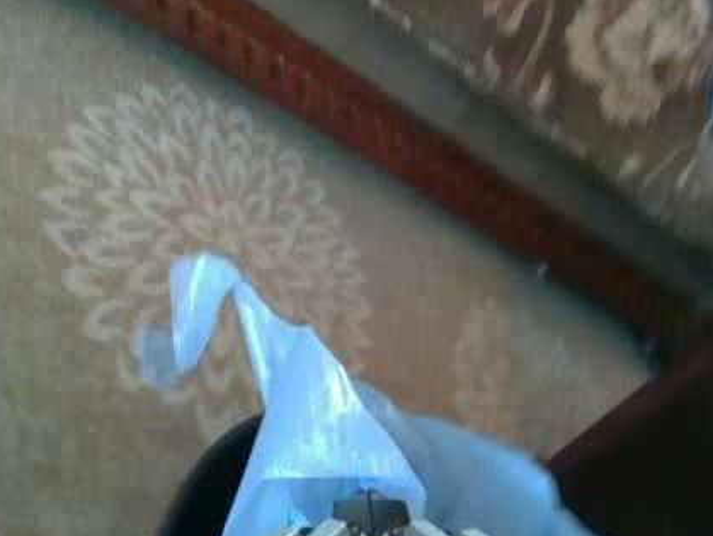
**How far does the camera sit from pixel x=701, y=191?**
Around 866 millimeters

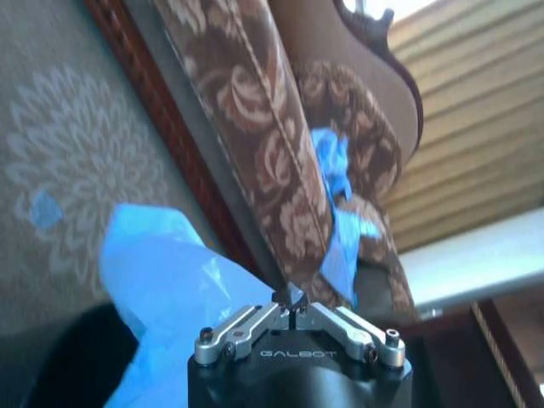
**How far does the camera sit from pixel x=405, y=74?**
Around 1710 millimeters

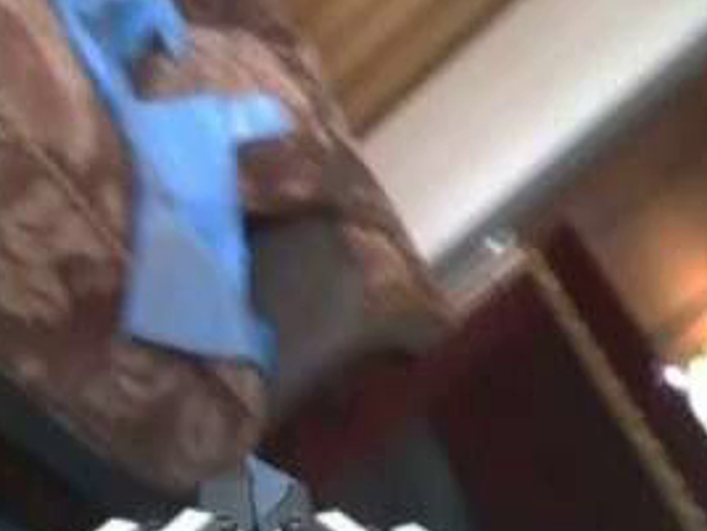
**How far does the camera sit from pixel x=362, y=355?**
Around 1324 millimeters

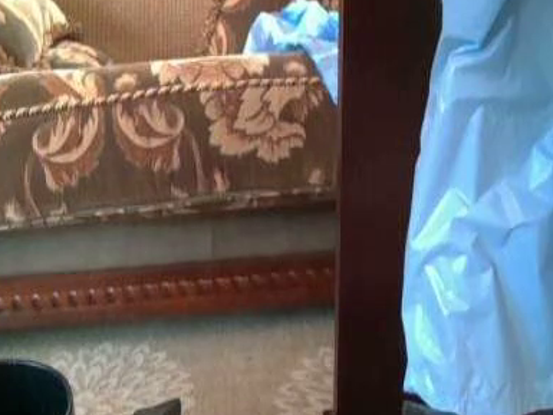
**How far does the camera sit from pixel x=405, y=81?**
Around 614 millimeters

